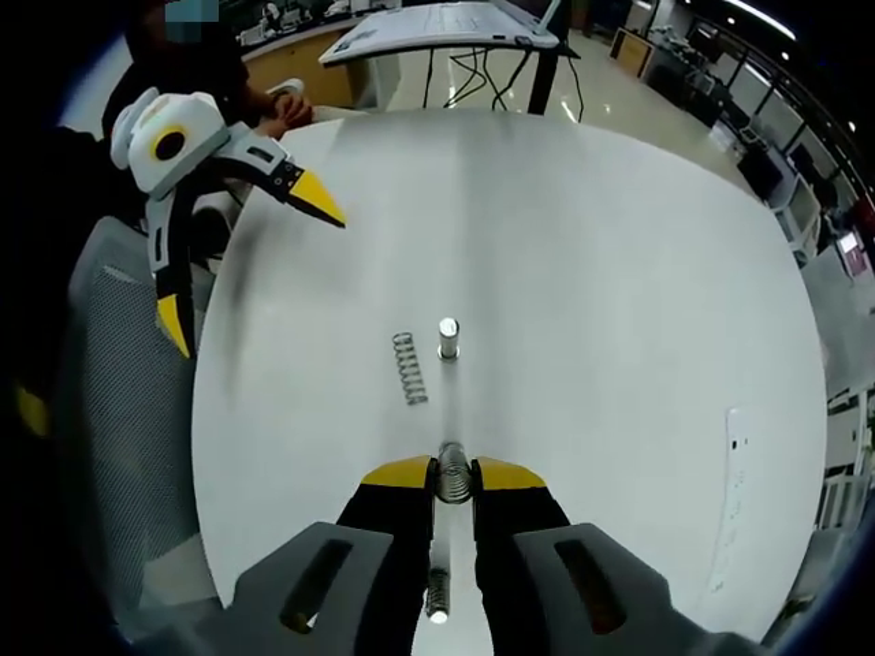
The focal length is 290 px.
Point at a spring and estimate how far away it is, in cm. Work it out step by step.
Location: (402, 342)
Endpoints: (400, 334), (417, 403)
Size in pixels = √((417 - 400)² + (403 - 334)²) = 71 px
Physical size ≈ 5.5 cm
Distance = focal length × physical size / size in pixels = 290 × 5.5 / 71 = 22.5 cm
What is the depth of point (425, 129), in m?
0.315
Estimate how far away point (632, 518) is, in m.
0.176
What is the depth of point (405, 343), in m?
0.223
